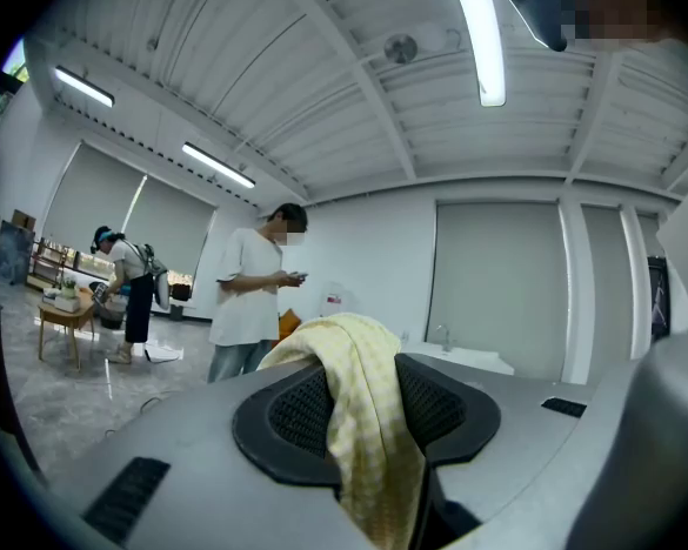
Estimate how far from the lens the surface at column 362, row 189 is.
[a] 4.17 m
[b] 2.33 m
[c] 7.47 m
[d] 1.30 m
b
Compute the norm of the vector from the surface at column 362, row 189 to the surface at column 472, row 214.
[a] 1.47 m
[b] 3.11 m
a
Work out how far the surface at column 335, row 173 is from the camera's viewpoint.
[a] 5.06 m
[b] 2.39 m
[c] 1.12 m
b
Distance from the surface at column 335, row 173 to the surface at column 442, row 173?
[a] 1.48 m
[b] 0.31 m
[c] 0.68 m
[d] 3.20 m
a
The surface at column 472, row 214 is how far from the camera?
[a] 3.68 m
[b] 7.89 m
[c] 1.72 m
c
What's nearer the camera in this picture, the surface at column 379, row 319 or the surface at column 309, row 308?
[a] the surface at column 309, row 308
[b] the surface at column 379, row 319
b
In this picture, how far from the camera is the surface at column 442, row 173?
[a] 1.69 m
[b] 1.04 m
a
